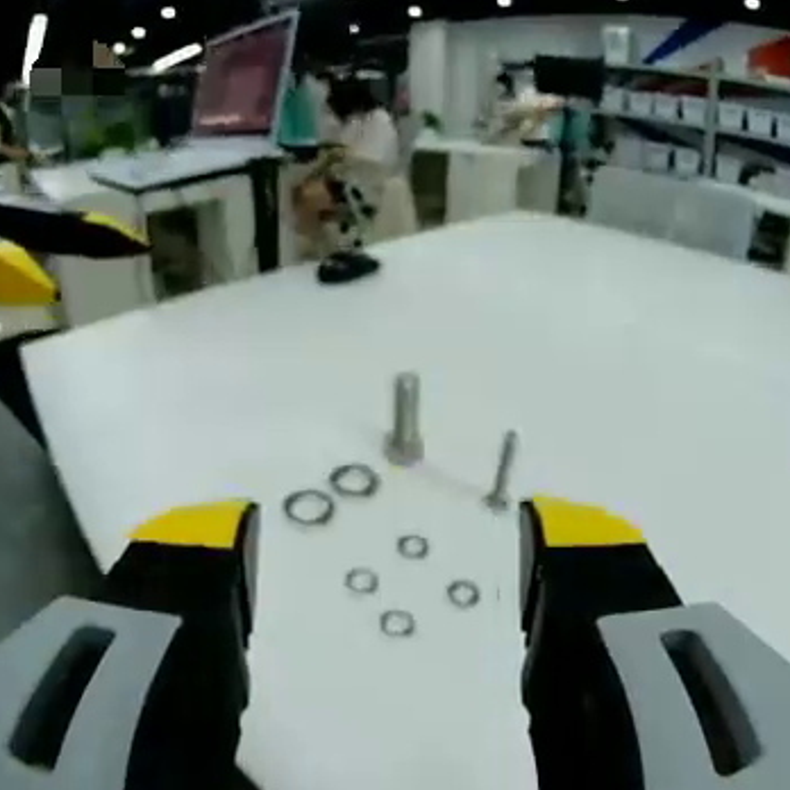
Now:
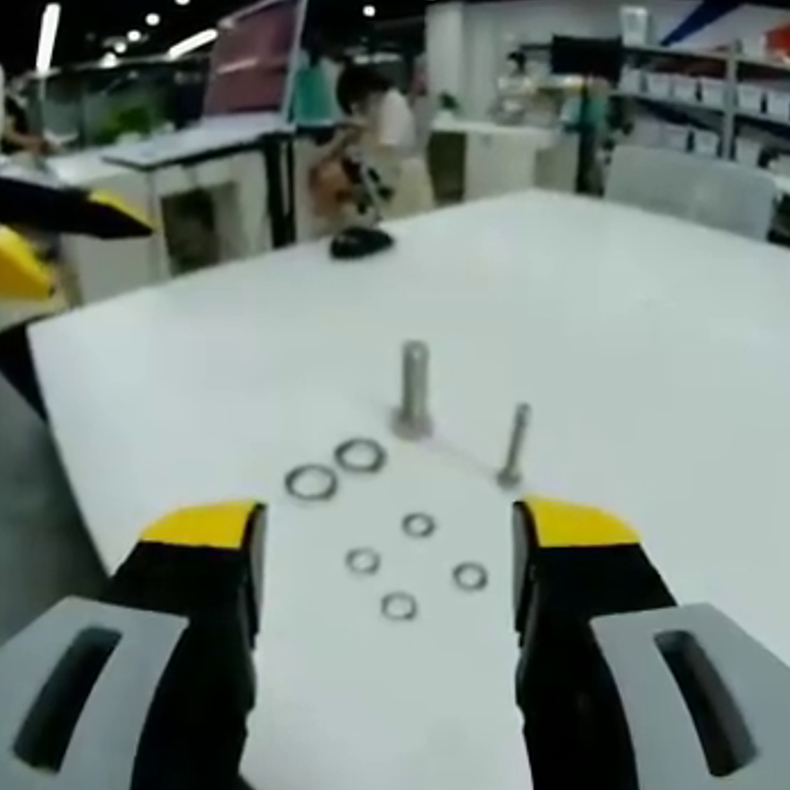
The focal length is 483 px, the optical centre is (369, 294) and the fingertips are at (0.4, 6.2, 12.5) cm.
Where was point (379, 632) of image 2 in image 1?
[377, 647]
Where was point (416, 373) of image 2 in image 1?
[408, 401]
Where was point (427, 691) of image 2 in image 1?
[425, 703]
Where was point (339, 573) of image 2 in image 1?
[338, 592]
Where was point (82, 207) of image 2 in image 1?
[78, 228]
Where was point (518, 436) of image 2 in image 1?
[506, 462]
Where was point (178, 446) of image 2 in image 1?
[174, 470]
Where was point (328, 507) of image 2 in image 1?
[325, 531]
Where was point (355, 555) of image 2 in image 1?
[353, 575]
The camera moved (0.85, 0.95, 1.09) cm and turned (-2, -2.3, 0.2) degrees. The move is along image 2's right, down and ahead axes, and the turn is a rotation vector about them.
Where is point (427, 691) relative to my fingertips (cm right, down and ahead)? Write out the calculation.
In image 1: (425, 703)
Lens distortion: too large to triangulate
Depth ≈ 15.7 cm
Right of the camera ≈ 2.5 cm
Down from the camera ≈ 17.3 cm
From the fingertips = (right, down, depth) - fingertips = (2.5, 17.3, 15.7) - (0.4, 6.2, 12.5) = (2.1, 11.1, 3.2) cm
Between the fingers? no
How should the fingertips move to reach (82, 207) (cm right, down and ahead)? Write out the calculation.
In image 1: (78, 228)
Lens distortion: too large to triangulate
Depth ≈ 25.4 cm
Right of the camera ≈ -17.5 cm
Down from the camera ≈ -5.3 cm
From the fingertips = (right, down, depth) - fingertips = (-17.5, -5.3, 25.4) - (0.4, 6.2, 12.5) = (-17.9, -11.5, 12.9) cm
Between the fingers? no
